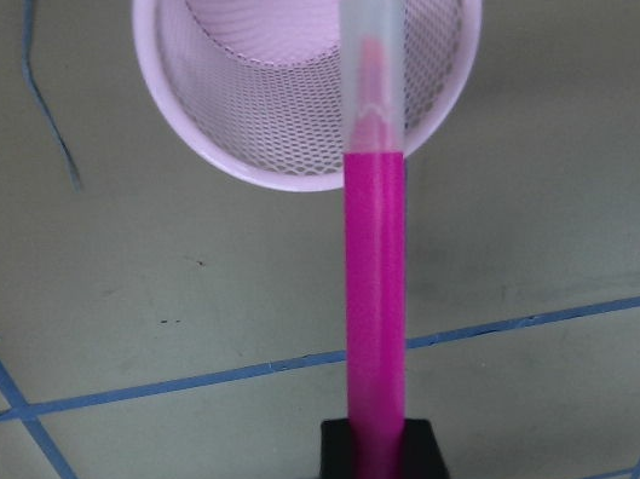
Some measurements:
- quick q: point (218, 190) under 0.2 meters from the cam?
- No.
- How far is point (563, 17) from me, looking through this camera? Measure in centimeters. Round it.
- Approx. 25 centimeters.
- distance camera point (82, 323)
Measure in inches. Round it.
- Approx. 13 inches.
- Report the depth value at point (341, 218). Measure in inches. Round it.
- Approx. 12 inches.
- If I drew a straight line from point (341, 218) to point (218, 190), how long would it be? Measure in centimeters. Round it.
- Approx. 7 centimeters.
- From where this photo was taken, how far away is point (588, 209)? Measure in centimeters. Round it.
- Approx. 32 centimeters.
